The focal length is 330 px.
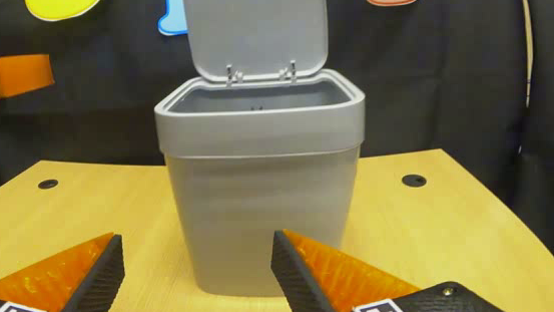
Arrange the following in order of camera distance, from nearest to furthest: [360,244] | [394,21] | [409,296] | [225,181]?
[409,296]
[225,181]
[360,244]
[394,21]

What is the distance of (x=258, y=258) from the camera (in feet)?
1.162

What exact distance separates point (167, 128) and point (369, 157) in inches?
25.59

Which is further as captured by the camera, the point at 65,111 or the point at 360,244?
the point at 65,111

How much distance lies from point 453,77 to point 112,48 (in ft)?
2.850

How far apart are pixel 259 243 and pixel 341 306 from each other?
25.1cm

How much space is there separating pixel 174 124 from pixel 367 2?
0.598 metres

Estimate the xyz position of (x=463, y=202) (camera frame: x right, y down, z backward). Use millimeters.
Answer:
(389, 123, -577)

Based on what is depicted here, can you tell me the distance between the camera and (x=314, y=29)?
0.409 m

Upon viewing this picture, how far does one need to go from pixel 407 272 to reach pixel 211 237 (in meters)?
0.301

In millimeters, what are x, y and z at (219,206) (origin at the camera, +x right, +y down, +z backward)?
(-56, 59, -323)

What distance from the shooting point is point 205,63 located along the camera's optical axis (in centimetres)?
42.9

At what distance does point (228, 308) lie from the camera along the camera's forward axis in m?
0.373

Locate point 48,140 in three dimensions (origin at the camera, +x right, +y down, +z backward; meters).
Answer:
(-0.637, -0.024, -0.740)

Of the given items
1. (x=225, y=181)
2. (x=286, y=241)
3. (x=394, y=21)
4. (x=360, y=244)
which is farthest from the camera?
(x=394, y=21)

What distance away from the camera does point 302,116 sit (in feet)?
0.887

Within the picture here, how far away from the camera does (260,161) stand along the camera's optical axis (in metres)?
0.295

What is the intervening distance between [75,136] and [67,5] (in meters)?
0.404

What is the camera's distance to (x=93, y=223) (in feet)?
1.700

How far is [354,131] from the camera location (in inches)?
11.52

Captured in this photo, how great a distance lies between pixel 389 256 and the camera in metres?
0.471

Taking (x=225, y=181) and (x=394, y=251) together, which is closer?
(x=225, y=181)
